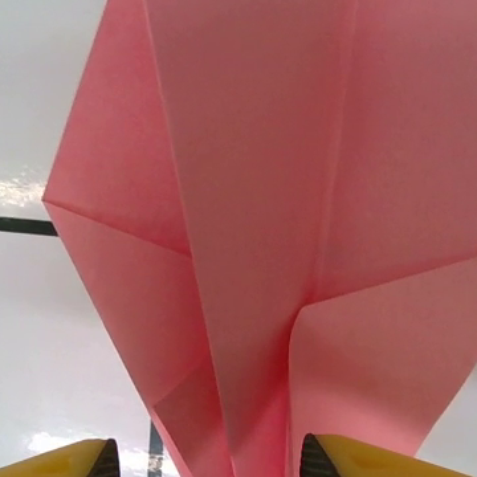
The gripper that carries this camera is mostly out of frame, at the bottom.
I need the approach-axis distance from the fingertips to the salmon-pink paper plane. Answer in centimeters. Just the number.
4.0
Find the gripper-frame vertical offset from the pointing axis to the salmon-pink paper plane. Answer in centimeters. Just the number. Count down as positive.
-2.3
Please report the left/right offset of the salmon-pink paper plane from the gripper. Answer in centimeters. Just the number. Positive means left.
-3.5
